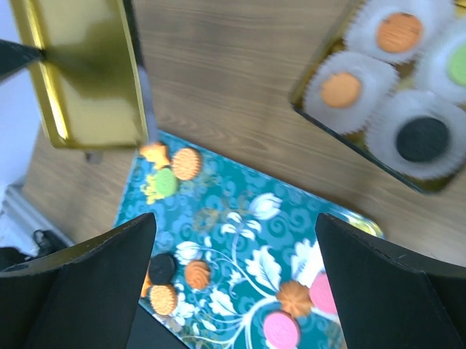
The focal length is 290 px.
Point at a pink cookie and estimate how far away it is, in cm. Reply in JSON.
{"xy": [282, 332], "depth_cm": 33.9}
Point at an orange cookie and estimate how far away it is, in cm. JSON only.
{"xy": [293, 294], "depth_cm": 33.1}
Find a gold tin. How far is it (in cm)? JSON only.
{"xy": [333, 43], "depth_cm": 29.9}
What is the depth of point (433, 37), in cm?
26.7
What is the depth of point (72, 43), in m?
0.266
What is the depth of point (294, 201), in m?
0.343
